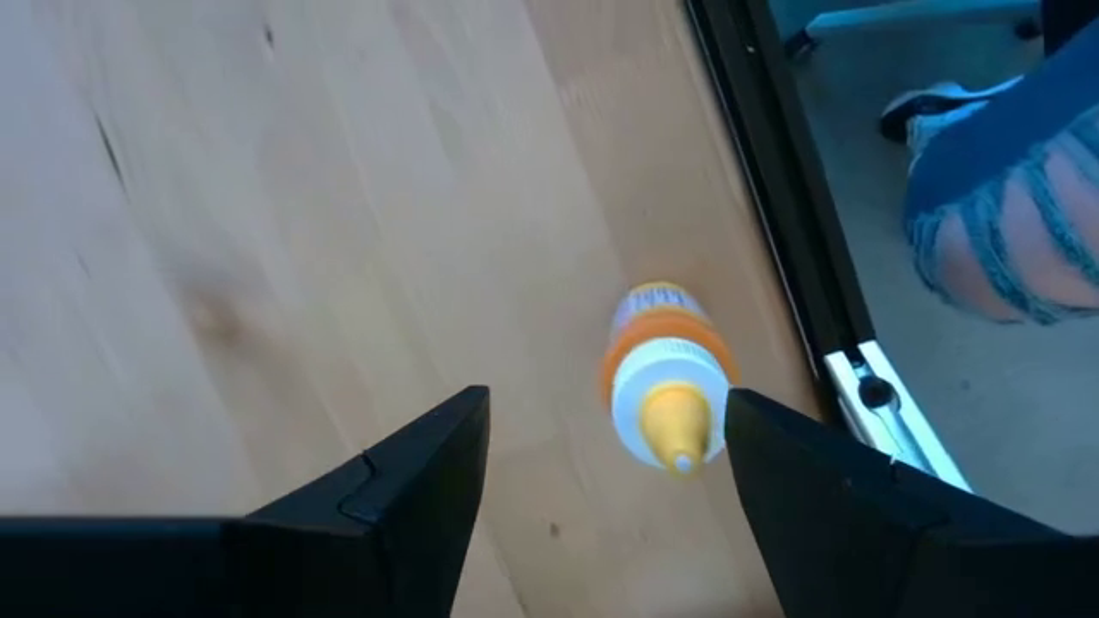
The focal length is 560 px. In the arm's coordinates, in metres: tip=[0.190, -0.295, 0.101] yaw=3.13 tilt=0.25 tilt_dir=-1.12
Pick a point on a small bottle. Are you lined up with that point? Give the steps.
Small bottle: at (667, 393)
Going straight down, the gripper lands at: (608, 389)
Offset right in the image ≈ 0.013 m
Offset up in the image ≈ 0.001 m
Image right, in the arm's axes = (cos(yaw), sin(yaw)) = (cos(3.13), sin(3.13)) = (-1.000, 0.012)
Image up, in the arm's axes = (-sin(yaw), cos(yaw)) = (-0.012, -1.000)
Move = offset right * image right + offset up * image up = 0.013 * (-1.000, 0.012) + 0.001 * (-0.012, -1.000) = (-0.013, -0.001) m
Target = tip + move = (0.190, -0.295) + (-0.013, -0.001) = (0.177, -0.296) m
Distance to move = sqrt((-0.013)^2 + (-0.001)^2) = 0.013 m
Lined up (within 0.02 m)? 0.013 < 0.02, so yes
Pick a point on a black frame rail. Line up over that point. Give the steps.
Black frame rail: at (782, 224)
Going straight down, the gripper lands at: (608, 389)
Offset right in the image ≈ 0.061 m
Offset up in the image ≈ 0.041 m
Image right, in the arm's axes = (cos(yaw), sin(yaw)) = (cos(3.13), sin(3.13)) = (-1.000, 0.012)
Image up, in the arm's axes = (-sin(yaw), cos(yaw)) = (-0.012, -1.000)
Move = offset right * image right + offset up * image up = 0.061 * (-1.000, 0.012) + 0.041 * (-0.012, -1.000) = (-0.061, -0.040) m
Target = tip + move = (0.190, -0.295) + (-0.061, -0.040) = (0.129, -0.335) m
Distance to move = sqrt((-0.061)^2 + (-0.040)^2) = 0.073 m
Lined up to begin with (within 0.02 m)? 0.073 >= 0.02, so no
